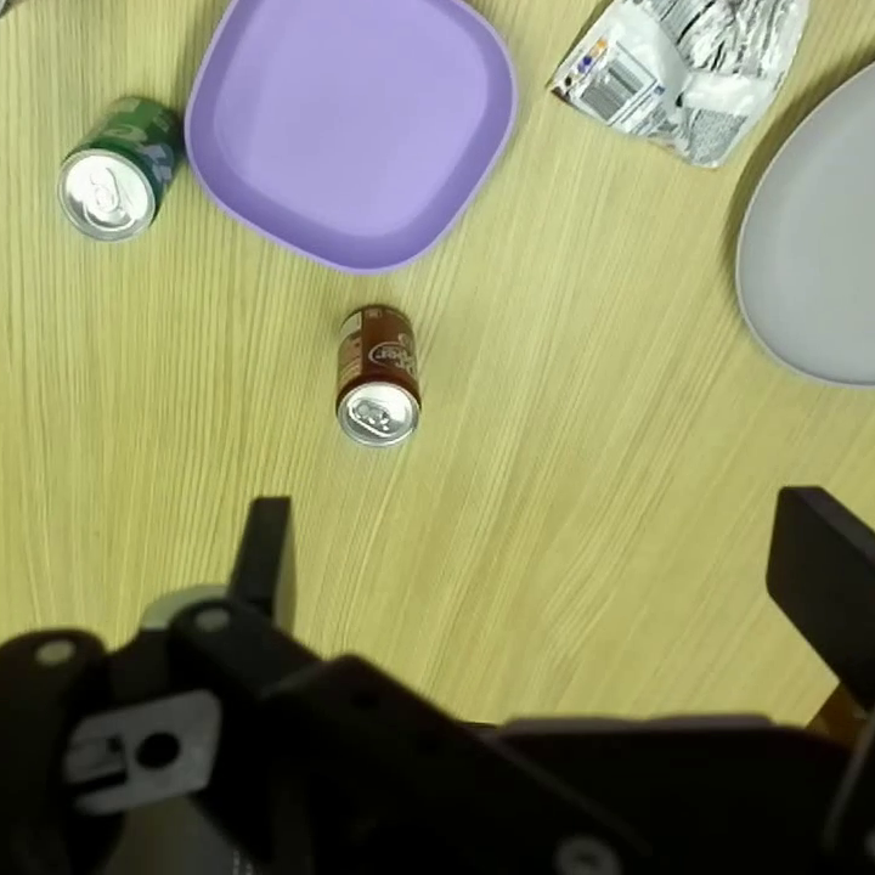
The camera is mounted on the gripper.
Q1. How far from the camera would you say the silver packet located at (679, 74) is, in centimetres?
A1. ~52.3 centimetres

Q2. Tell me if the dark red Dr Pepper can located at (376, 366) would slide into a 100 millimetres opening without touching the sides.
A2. yes

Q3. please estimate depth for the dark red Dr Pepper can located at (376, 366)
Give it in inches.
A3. ~22.9 inches

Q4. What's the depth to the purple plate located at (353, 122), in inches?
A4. ~22.4 inches

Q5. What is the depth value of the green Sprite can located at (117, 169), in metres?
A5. ~0.489 metres

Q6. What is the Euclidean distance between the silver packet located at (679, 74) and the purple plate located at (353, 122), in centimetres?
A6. ~19.8 centimetres

